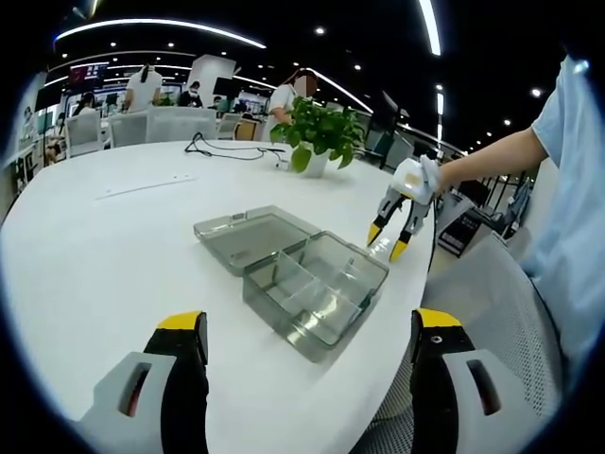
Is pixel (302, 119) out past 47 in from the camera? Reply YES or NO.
NO
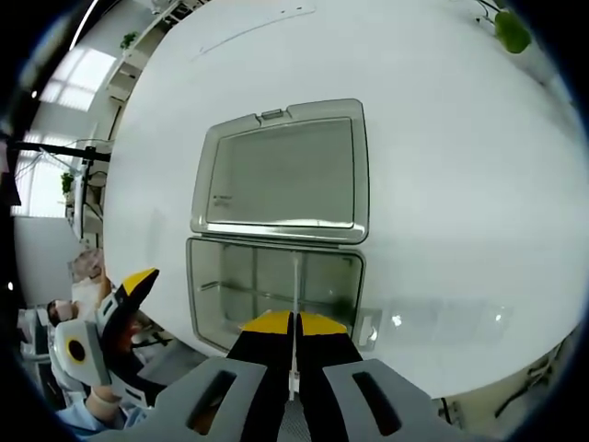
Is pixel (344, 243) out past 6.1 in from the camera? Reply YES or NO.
NO
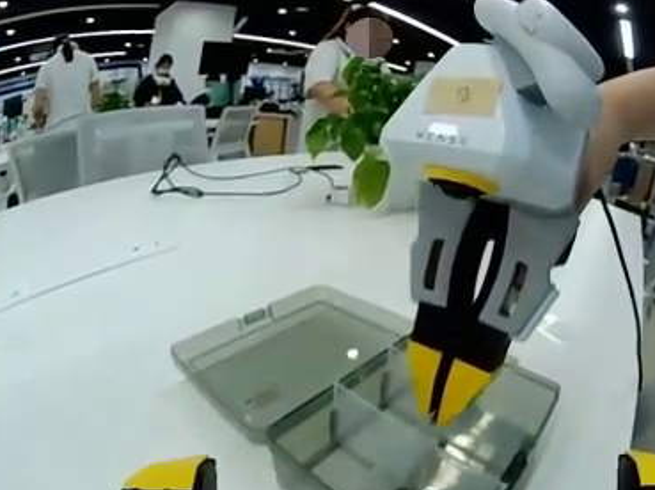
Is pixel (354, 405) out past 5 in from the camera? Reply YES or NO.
YES
